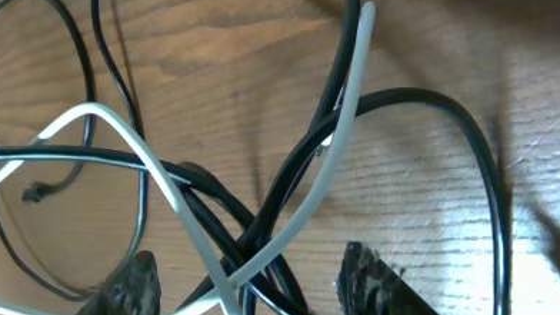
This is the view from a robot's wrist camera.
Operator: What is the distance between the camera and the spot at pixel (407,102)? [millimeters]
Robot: 170 mm
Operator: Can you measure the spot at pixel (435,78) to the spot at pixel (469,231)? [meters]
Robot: 0.054 m
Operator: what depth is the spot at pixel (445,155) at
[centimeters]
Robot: 16.7 cm
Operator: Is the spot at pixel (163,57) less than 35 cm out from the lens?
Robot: Yep
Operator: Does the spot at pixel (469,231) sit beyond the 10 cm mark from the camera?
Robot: Yep
